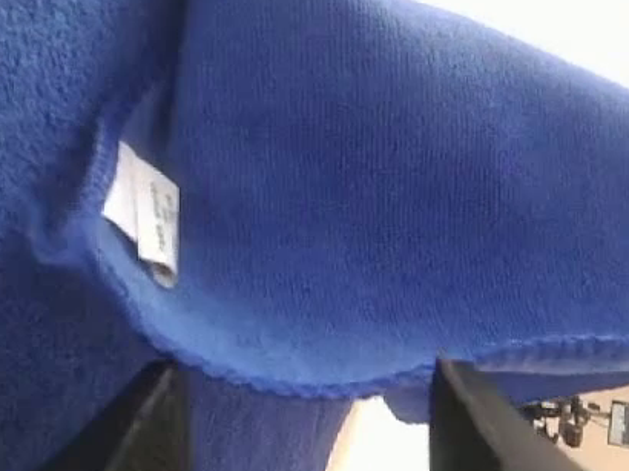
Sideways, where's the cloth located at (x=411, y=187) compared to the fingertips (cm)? right: 2.1 centimeters
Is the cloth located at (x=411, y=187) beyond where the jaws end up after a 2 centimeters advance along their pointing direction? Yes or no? yes
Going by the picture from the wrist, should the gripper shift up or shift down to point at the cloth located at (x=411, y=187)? up
